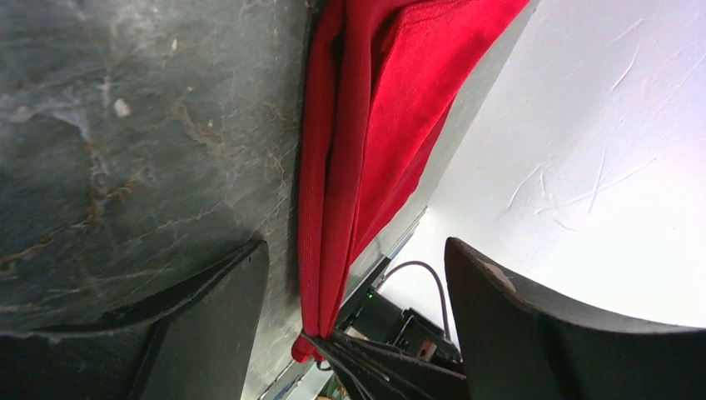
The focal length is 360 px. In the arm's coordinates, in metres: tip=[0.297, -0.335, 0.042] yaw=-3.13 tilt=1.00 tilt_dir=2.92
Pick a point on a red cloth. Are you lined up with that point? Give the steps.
Red cloth: at (398, 49)
Spot straight below the gripper: (306, 217)
Offset right in the image ~ 0.072 m
Offset up in the image ~ 0.037 m
Image right, in the arm's axes = (cos(yaw), sin(yaw)) = (cos(-3.13), sin(-3.13)) = (-1.000, -0.012)
Image up, in the arm's axes = (-sin(yaw), cos(yaw)) = (0.012, -1.000)
Move = offset right * image right + offset up * image up = 0.072 * (-1.000, -0.012) + 0.037 * (0.012, -1.000) = (-0.072, -0.038) m
Target = tip + move = (0.297, -0.335) + (-0.072, -0.038) = (0.225, -0.373) m
Distance to move = sqrt((-0.072)**2 + (-0.038)**2) = 0.081 m
Lined up (within 0.02 m)? 0.081 >= 0.02, so no
